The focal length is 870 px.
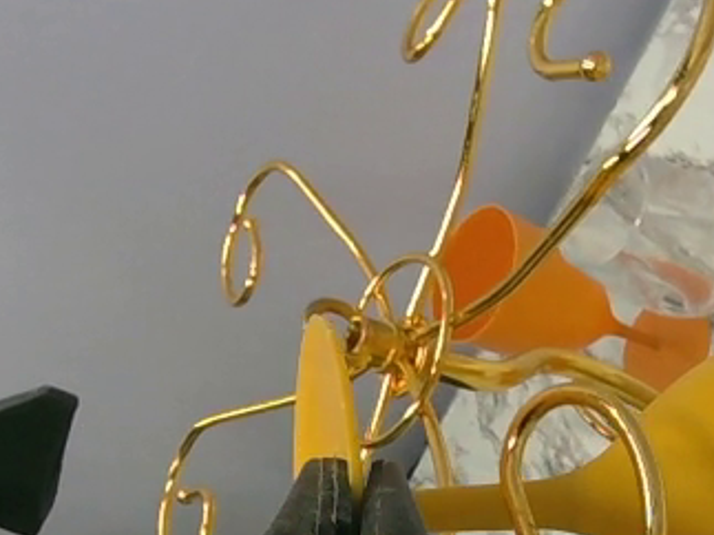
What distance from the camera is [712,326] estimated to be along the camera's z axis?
547mm

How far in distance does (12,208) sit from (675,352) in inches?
18.91

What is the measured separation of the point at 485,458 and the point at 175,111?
36.8 centimetres

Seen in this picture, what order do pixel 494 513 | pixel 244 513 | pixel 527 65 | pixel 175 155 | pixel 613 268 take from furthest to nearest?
1. pixel 244 513
2. pixel 527 65
3. pixel 175 155
4. pixel 613 268
5. pixel 494 513

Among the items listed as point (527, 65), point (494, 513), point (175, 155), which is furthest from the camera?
point (527, 65)

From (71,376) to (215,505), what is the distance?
7.65 inches

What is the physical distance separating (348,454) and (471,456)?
24.11 inches

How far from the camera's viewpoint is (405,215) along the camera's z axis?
2.450ft

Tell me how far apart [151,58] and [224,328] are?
0.224 m

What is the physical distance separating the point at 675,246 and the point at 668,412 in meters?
0.239

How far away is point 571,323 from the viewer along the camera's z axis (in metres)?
0.509

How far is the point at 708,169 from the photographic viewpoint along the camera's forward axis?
596 mm

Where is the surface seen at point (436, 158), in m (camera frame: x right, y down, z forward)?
(0.067, -0.089, 0.734)

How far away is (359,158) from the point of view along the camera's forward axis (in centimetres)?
71.5

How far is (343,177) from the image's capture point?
0.717 m

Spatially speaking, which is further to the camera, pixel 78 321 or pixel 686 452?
pixel 78 321

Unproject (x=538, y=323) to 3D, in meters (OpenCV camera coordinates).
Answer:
(0.104, 0.033, 0.495)

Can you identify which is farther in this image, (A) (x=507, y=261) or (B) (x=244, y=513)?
(B) (x=244, y=513)

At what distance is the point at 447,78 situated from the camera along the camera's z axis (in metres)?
0.712

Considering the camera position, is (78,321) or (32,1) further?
(78,321)

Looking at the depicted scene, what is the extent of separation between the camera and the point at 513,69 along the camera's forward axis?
28.46 inches

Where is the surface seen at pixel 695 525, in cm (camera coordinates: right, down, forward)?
(6.4, 4.8, 15.6)

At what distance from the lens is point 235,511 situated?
2.690ft
